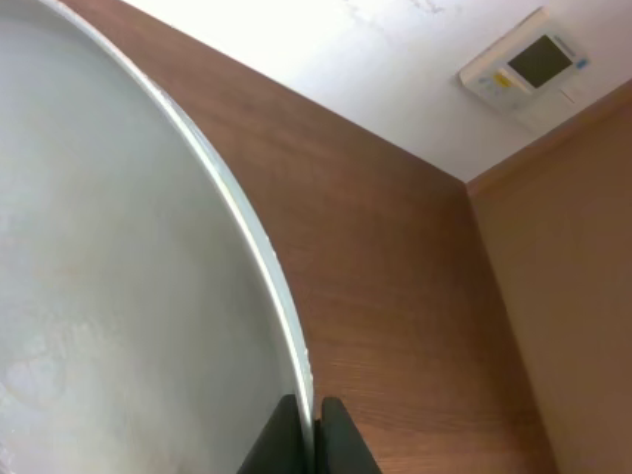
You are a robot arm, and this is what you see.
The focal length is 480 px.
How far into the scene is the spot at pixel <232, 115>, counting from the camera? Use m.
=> around 0.520 m
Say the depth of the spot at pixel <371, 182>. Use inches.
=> around 25.5 in
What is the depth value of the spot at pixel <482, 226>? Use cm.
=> around 80.9 cm
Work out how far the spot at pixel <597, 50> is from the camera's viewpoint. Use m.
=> around 0.643 m
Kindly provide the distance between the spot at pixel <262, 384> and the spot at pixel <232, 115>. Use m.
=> around 0.460 m
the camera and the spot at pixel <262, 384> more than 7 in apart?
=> no
